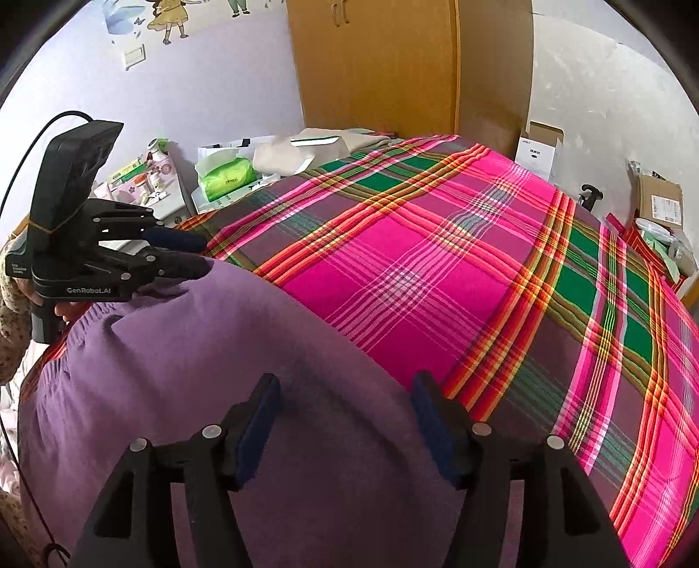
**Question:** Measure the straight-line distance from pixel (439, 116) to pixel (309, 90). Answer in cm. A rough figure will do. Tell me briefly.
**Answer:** The direct distance between pixel (439, 116) and pixel (309, 90) works out to 66 cm.

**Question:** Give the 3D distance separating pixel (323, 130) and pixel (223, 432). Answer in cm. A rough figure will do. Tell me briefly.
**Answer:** Measured point to point, pixel (323, 130) and pixel (223, 432) are 73 cm apart.

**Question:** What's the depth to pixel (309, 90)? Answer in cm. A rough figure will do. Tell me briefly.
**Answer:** Pixel (309, 90) lies at roughly 86 cm from the camera.

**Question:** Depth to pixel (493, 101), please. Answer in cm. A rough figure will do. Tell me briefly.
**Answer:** Measured from the camera, pixel (493, 101) is 54 cm away.

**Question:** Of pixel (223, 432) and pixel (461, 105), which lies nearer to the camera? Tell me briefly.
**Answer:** The nearer to the camera, of pixel (223, 432) and pixel (461, 105), is pixel (223, 432).

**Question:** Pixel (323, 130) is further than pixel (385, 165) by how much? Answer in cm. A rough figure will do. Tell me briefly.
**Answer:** With pixel (385, 165) set to zero depth, pixel (323, 130) sits at 32 cm.

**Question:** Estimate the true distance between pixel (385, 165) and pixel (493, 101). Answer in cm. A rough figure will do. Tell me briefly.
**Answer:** Pixel (493, 101) lies at a distance from pixel (385, 165) of about 66 cm.

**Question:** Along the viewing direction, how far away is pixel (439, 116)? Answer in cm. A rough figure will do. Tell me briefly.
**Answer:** Pixel (439, 116) has a depth from the camera of 54 cm.

